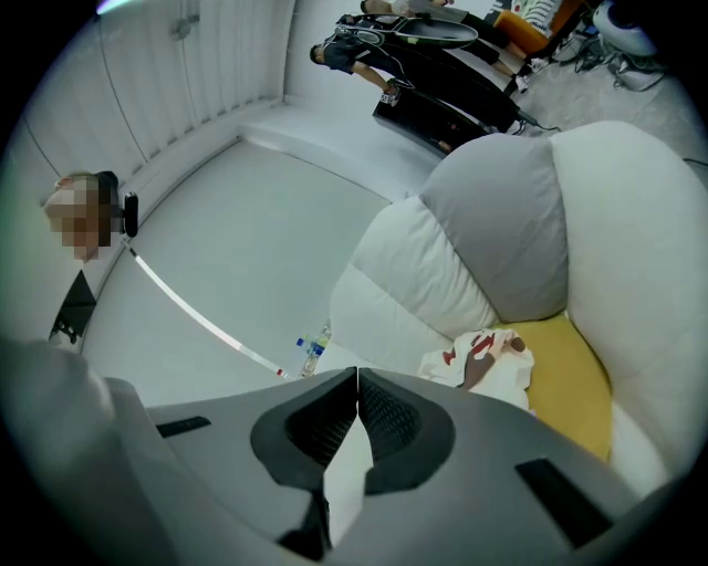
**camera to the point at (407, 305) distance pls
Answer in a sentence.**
It's about 41.5 cm away.

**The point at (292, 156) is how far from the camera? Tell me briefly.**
About 171.2 cm.

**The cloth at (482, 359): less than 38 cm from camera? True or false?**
True.

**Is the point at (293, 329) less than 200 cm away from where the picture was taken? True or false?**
True.

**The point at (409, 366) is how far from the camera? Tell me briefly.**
41.0 cm from the camera.

